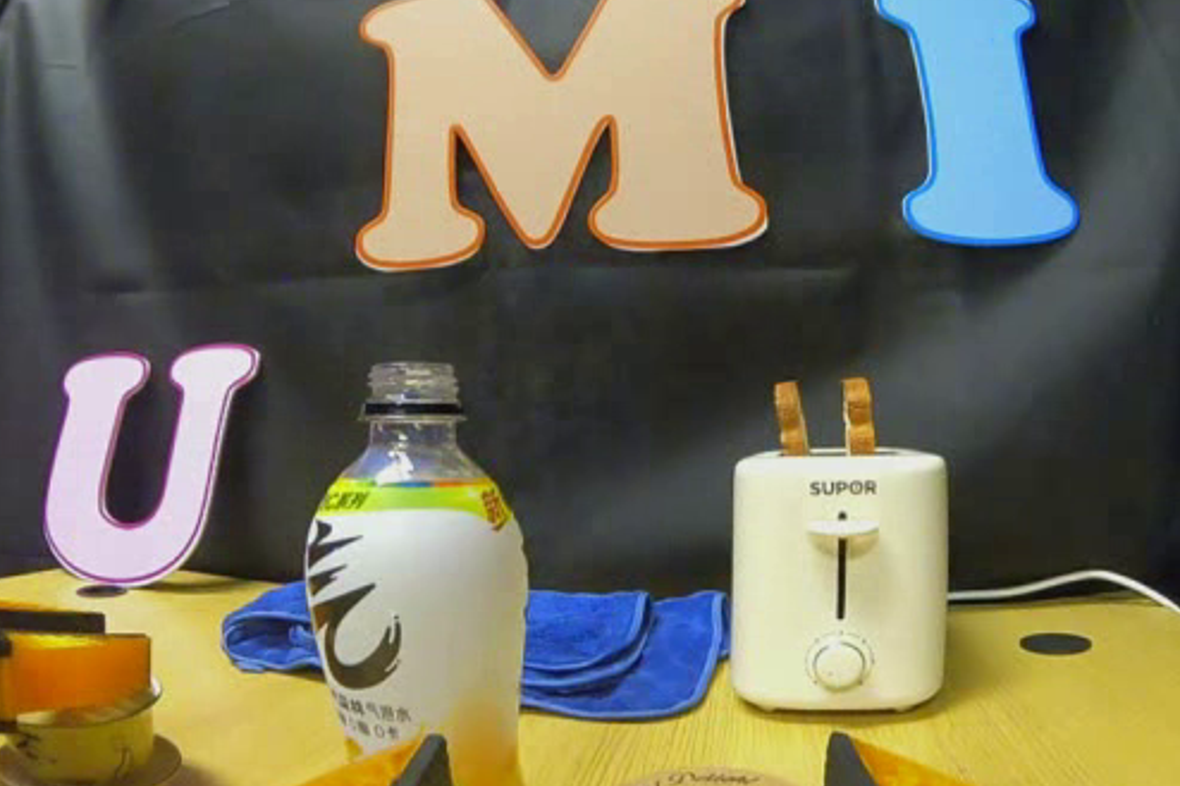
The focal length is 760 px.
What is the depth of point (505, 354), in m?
0.652
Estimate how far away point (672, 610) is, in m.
0.606
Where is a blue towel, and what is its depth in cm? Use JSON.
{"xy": [622, 655], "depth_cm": 49.5}
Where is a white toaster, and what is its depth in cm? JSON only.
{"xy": [834, 588], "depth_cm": 38.1}
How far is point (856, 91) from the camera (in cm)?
58.5
